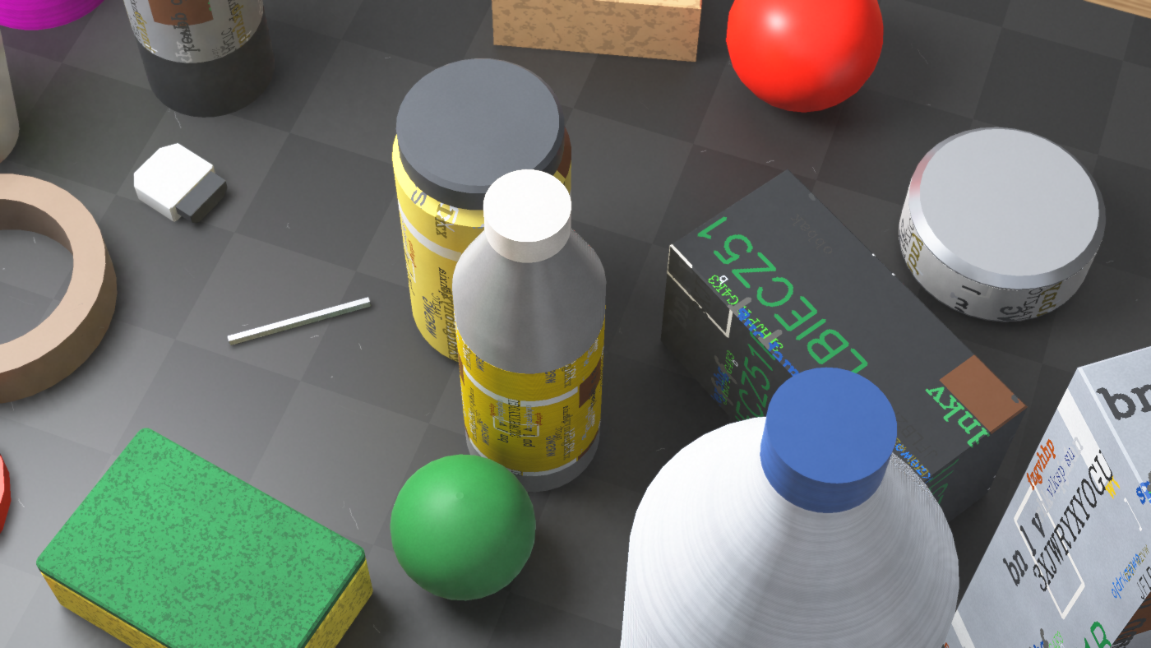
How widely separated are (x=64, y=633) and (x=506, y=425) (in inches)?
7.64

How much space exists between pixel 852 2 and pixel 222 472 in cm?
34.3

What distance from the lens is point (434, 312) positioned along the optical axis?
751mm

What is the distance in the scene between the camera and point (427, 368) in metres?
0.781

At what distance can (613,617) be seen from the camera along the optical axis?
724 millimetres

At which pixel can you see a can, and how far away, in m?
(1001,224), 0.780 m

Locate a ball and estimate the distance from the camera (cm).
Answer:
(463, 527), 68.4 cm

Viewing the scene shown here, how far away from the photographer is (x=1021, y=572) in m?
0.618

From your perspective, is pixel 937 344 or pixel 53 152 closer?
pixel 937 344

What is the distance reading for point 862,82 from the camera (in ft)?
2.710

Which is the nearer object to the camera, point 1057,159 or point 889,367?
point 889,367

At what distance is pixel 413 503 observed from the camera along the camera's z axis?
69.3cm

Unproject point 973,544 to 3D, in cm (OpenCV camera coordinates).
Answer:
(16.2, 9.0, 74.1)

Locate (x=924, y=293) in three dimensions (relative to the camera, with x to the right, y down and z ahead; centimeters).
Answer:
(15.4, -1.4, 80.3)

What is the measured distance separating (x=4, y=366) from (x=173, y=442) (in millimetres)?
89

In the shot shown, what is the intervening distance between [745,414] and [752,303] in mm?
64

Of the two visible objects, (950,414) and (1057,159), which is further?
(1057,159)

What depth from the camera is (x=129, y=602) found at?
68.3 centimetres

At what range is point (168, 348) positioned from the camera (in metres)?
0.785
